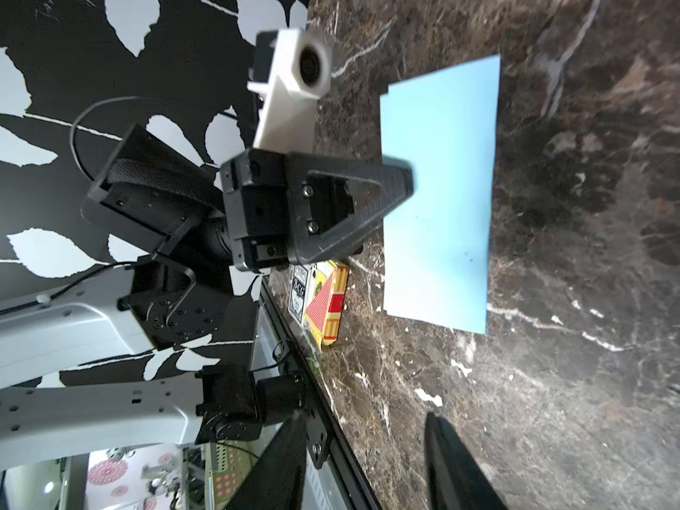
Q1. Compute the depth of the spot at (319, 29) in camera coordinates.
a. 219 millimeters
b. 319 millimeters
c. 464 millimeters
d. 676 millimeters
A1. c.

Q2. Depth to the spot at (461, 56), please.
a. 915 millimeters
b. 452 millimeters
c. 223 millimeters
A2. c.

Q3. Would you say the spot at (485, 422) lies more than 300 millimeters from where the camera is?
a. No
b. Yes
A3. a.

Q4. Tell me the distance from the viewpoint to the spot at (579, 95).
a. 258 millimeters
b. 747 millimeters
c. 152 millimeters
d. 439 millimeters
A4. c.

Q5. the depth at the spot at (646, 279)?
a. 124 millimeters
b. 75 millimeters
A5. a.

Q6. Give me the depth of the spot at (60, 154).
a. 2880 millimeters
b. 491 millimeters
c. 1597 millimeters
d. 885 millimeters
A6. b.

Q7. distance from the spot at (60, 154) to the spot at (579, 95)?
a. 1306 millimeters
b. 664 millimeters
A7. b.

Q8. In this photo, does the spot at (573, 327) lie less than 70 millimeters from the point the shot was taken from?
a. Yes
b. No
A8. b.

